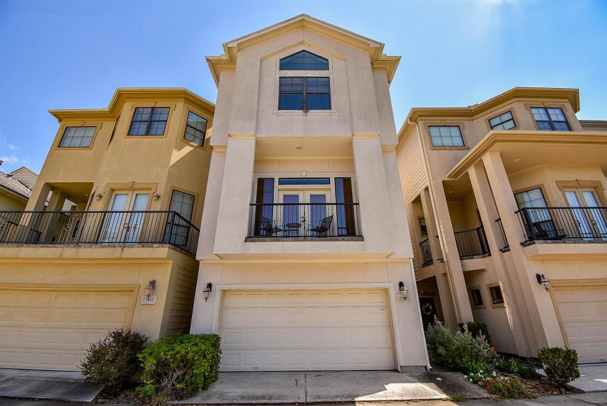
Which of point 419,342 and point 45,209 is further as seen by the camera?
point 45,209

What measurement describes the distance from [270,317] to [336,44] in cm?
1010

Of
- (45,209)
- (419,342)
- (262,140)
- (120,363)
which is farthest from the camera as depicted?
(45,209)

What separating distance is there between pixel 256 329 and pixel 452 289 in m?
7.41

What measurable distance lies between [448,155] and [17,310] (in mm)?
16031

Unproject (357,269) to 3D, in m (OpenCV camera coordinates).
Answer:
(1.59, 1.93, 7.72)

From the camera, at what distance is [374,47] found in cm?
994

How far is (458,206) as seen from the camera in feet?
42.3

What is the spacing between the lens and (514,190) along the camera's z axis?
1050cm

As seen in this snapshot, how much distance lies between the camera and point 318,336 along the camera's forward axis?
7312mm

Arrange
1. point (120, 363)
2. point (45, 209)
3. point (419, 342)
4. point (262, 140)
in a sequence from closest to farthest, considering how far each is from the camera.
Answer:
point (120, 363) < point (419, 342) < point (262, 140) < point (45, 209)

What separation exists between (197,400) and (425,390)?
15.5 feet

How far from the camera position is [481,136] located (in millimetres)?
11992

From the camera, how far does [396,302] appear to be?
7348 millimetres

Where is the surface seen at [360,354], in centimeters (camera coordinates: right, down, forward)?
(154, 411, 716)

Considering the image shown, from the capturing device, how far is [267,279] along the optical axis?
7.63m

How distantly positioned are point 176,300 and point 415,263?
11.0 m

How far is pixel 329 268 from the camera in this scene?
7.73 meters

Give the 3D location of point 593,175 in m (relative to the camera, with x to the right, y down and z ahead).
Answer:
(11.01, -1.05, 10.01)

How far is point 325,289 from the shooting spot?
758 cm

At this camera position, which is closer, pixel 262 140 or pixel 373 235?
pixel 373 235

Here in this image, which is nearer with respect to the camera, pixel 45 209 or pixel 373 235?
pixel 373 235

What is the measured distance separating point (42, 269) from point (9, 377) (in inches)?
104
